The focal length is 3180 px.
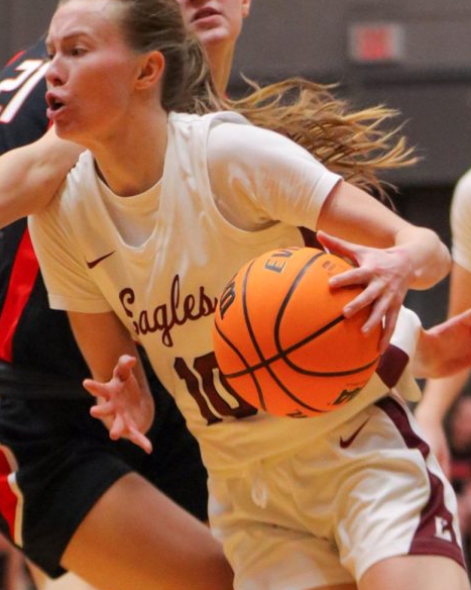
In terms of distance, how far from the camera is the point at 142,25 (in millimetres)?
5185

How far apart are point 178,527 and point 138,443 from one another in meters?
0.50

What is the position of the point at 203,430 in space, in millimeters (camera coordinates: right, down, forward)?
(-54, 226, 5300)

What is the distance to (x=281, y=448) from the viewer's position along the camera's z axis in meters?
5.17

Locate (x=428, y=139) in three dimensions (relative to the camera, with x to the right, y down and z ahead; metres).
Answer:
(1.31, -1.05, 21.65)

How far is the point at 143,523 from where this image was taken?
220 inches

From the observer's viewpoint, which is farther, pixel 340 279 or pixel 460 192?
pixel 460 192

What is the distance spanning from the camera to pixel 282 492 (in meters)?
5.20

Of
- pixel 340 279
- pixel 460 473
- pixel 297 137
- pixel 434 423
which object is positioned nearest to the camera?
pixel 340 279

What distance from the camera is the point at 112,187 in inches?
207

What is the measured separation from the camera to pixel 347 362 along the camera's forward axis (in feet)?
15.4

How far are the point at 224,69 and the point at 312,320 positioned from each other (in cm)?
153

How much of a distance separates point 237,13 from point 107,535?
102 cm

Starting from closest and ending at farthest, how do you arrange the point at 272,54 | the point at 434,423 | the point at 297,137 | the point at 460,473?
the point at 297,137 → the point at 434,423 → the point at 460,473 → the point at 272,54

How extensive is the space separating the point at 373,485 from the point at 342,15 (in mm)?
17387

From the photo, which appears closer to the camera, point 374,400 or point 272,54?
point 374,400

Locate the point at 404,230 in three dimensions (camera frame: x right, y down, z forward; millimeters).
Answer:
(261, -98, 4892)

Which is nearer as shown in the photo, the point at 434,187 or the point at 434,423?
the point at 434,423

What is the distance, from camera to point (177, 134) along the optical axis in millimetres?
5196

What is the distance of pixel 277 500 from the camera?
522cm

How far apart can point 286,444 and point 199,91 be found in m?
0.70

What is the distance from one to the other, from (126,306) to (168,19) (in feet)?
1.58

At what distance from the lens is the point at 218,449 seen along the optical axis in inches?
209
